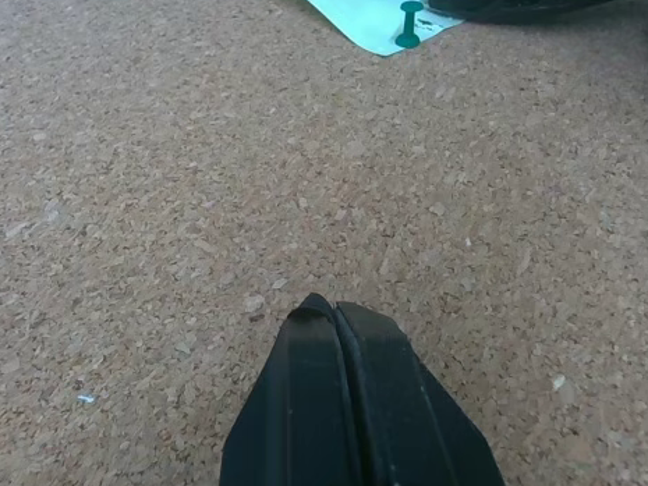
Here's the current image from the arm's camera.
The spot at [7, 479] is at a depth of 85 millimeters.
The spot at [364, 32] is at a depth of 181 millimeters.
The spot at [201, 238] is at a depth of 121 millimeters.
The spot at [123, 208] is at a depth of 128 millimeters.
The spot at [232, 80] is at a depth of 164 millimeters.
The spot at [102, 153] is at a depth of 142 millimeters.
